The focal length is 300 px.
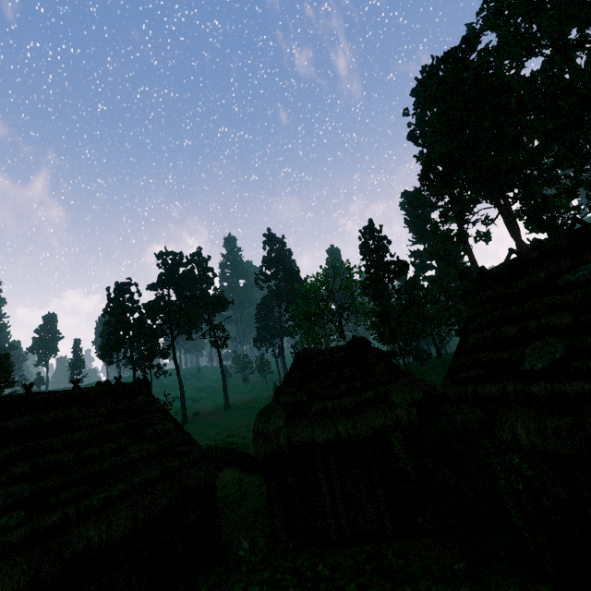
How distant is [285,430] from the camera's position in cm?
1038

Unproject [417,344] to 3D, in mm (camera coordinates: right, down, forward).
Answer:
(18503, 7471, 44688)

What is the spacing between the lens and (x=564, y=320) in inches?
277

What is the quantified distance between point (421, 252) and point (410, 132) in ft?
86.5

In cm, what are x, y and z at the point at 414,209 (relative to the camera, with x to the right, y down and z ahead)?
(2620, -1907, 6525)

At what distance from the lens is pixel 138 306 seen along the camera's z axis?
60.8 m

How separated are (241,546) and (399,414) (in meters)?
8.31

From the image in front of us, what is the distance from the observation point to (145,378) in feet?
51.8

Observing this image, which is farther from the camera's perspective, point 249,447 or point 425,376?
point 425,376

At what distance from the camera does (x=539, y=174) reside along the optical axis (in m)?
30.8

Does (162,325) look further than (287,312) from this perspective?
No

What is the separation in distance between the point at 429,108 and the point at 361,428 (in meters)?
68.6

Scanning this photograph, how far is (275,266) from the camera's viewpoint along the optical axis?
7675 cm

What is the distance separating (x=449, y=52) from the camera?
3447cm

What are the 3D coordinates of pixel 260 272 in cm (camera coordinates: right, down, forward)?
(-924, -604, 7888)

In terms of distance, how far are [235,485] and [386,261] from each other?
3982 centimetres

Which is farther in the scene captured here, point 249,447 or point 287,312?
point 287,312

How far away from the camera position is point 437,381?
1361 inches

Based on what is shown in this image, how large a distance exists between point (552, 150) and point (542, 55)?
62.5ft

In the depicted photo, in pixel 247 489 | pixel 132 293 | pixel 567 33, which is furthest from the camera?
pixel 132 293

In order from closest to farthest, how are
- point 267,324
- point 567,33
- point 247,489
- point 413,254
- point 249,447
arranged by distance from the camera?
point 247,489, point 249,447, point 567,33, point 413,254, point 267,324

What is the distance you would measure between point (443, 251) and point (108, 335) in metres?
58.4

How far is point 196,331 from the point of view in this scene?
64.6 metres
